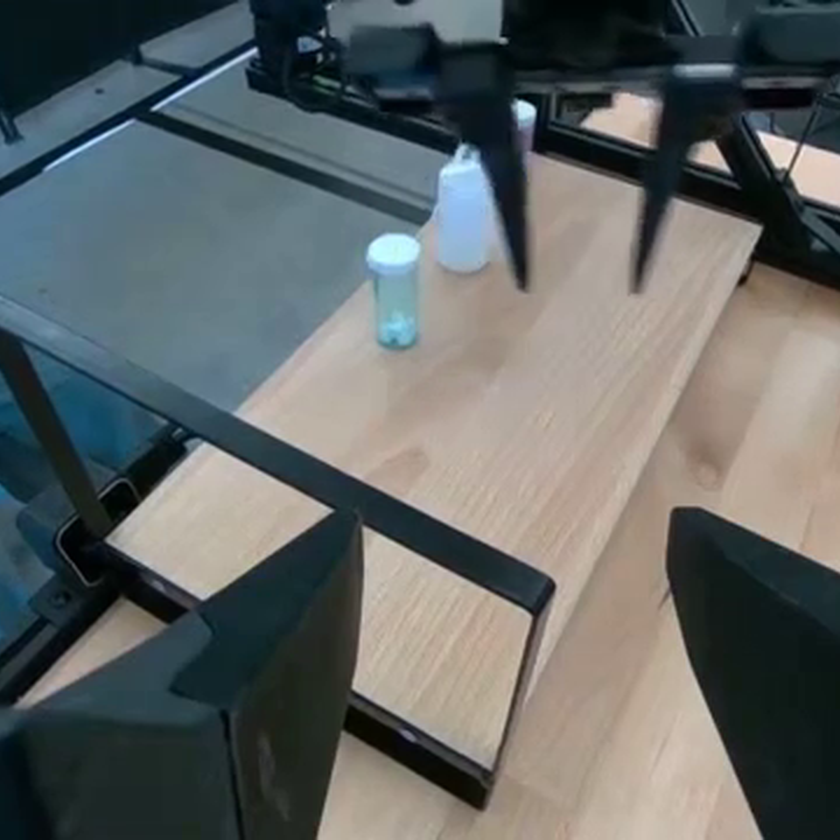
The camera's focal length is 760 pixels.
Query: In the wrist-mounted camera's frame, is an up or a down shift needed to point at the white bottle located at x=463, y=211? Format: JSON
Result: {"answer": "up"}
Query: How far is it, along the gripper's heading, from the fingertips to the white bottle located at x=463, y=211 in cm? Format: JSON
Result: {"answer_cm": 36.5}
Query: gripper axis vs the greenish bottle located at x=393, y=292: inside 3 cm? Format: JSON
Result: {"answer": false}
